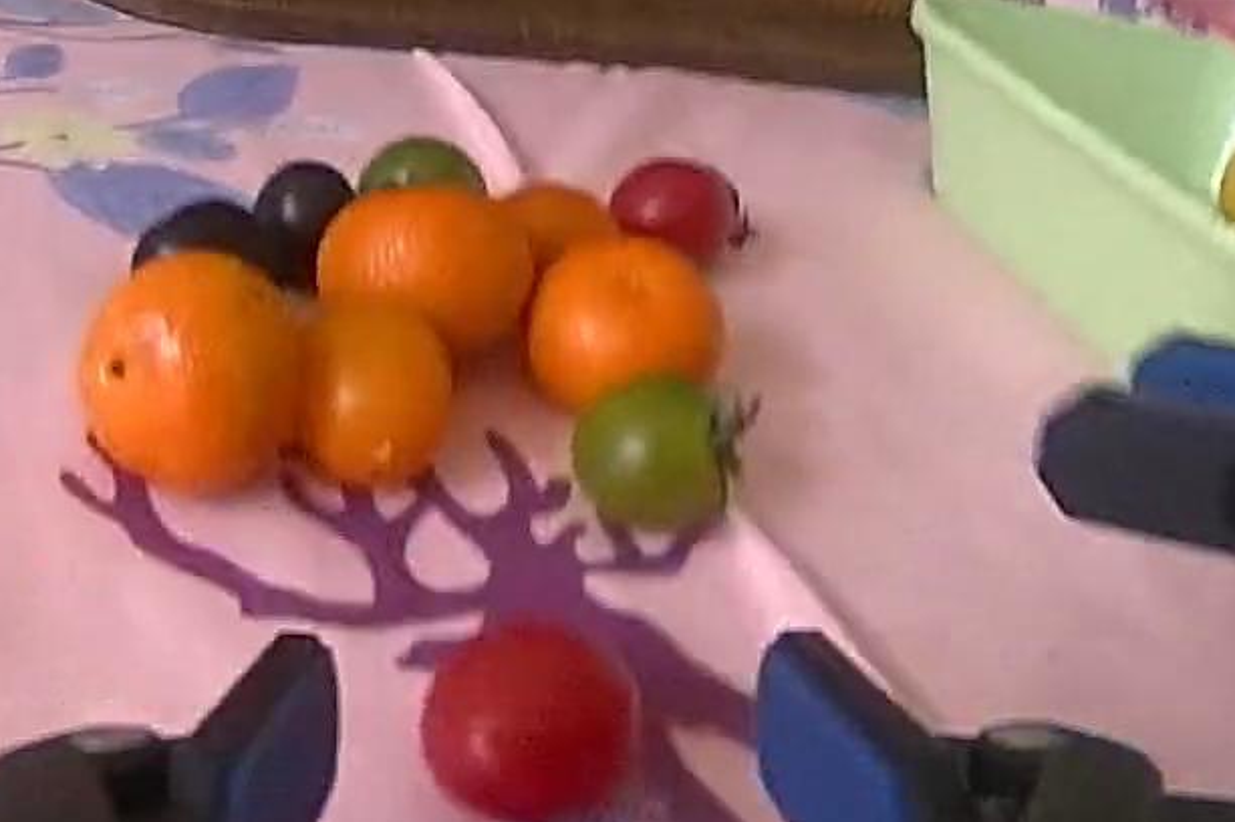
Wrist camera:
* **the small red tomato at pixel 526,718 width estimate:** 0.028 m
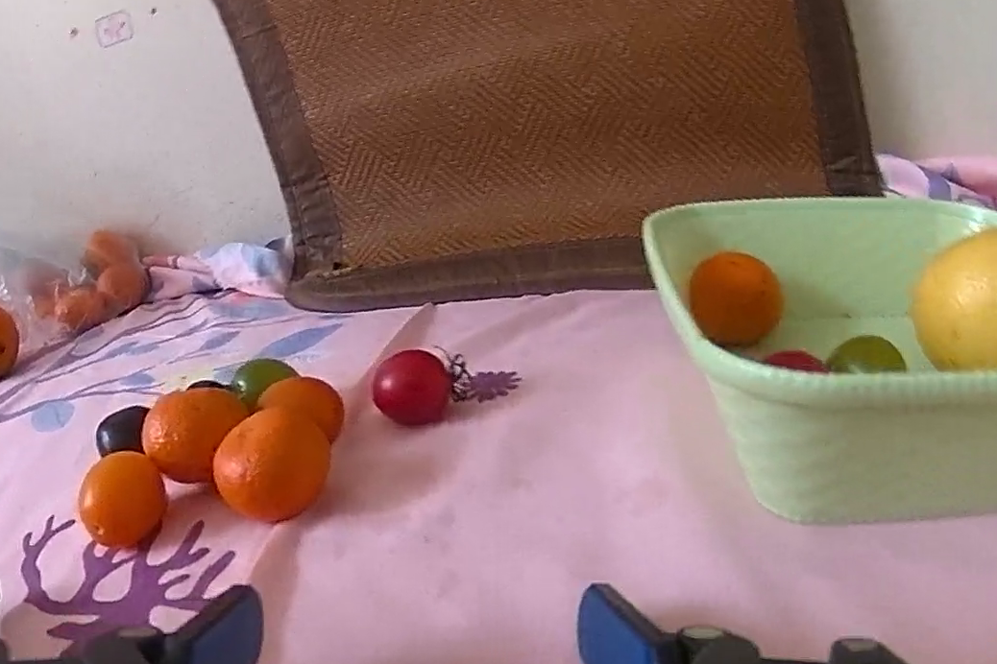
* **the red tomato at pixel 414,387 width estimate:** 0.029 m
